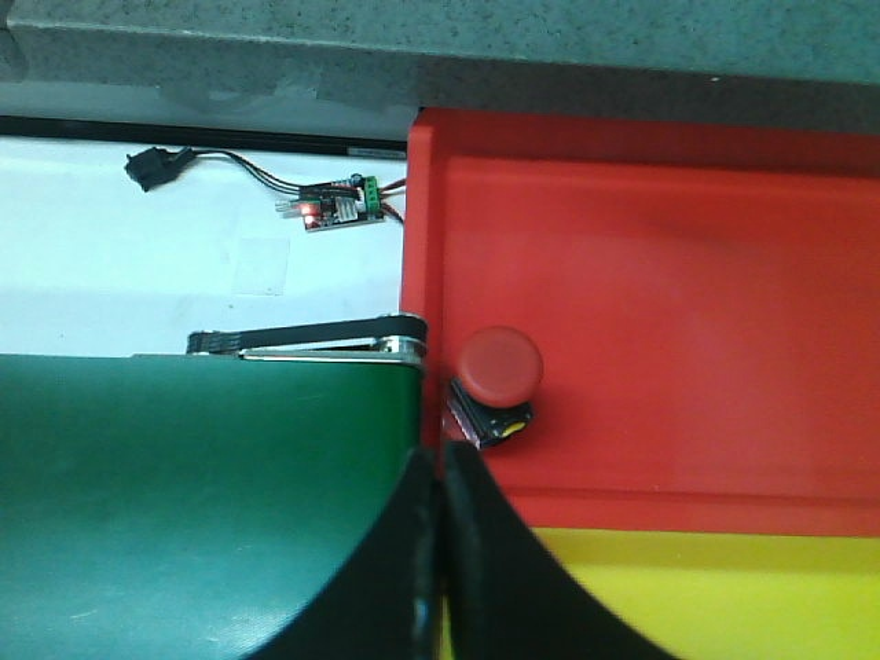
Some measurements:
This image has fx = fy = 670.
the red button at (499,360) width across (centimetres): 3.5
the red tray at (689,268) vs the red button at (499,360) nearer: red button
